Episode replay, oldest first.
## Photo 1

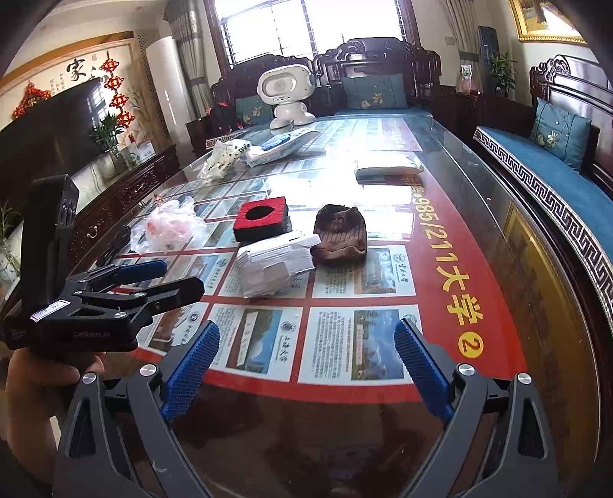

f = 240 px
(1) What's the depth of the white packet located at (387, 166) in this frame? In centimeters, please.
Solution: 37.5 centimetres
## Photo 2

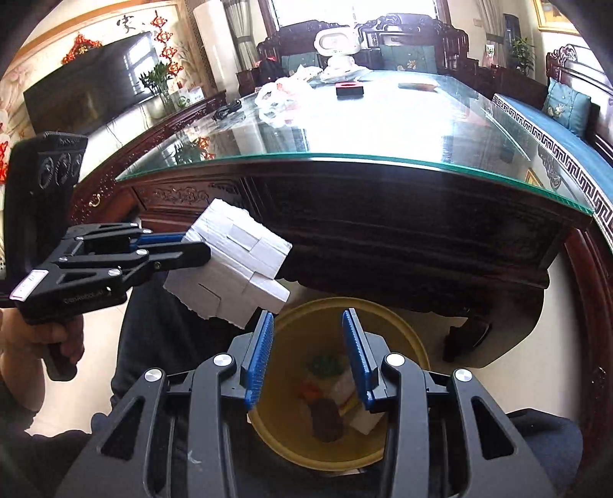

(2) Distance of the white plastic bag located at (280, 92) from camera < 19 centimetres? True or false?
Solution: False
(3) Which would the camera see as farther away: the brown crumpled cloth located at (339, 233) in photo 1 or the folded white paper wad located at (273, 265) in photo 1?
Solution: The brown crumpled cloth
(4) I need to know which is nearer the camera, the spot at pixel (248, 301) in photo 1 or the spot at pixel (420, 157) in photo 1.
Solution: The spot at pixel (248, 301) in photo 1
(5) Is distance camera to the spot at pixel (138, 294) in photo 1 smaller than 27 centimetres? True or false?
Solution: True
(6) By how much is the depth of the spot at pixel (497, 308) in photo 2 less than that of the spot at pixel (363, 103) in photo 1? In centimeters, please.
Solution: 131.8 centimetres
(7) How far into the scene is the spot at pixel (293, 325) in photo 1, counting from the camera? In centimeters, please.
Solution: 20.0 centimetres
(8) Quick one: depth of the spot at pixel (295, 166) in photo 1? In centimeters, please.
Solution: 50.0 centimetres
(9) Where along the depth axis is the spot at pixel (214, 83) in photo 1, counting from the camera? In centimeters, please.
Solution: 189.6 centimetres
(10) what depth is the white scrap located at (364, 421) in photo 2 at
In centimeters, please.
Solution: 39.7 centimetres
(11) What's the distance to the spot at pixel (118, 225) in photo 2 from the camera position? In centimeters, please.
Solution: 16.2 centimetres
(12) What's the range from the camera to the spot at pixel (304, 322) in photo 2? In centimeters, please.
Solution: 41.2 centimetres
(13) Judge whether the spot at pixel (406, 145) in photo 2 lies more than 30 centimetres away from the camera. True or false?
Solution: False
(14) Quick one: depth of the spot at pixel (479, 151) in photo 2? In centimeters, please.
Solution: 20.1 centimetres
